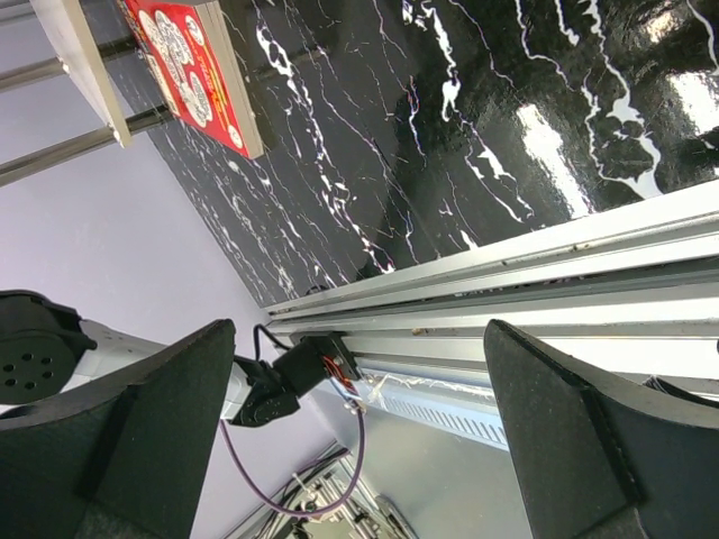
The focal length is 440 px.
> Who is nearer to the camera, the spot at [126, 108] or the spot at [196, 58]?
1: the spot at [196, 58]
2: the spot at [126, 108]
1: the spot at [196, 58]
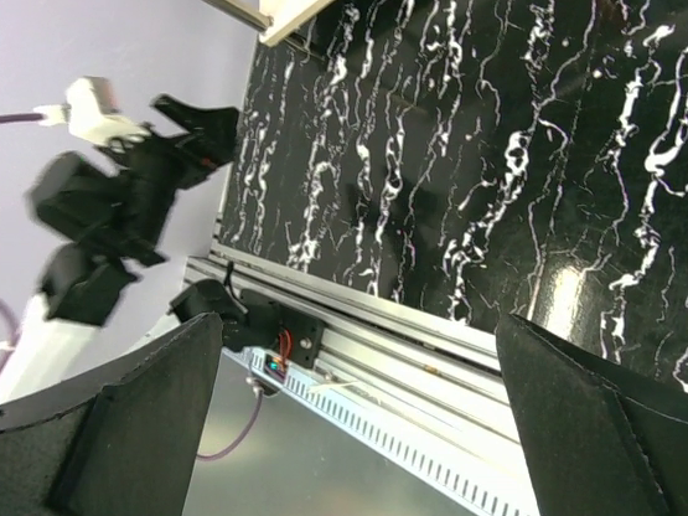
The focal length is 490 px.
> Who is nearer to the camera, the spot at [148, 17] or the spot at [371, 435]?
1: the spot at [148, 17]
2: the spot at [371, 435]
2: the spot at [371, 435]
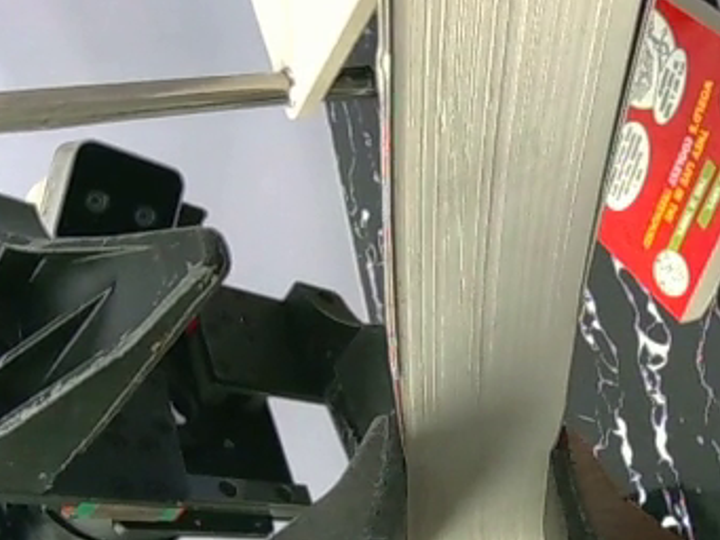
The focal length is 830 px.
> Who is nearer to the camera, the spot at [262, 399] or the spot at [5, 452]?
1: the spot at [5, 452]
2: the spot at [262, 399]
1: the spot at [5, 452]
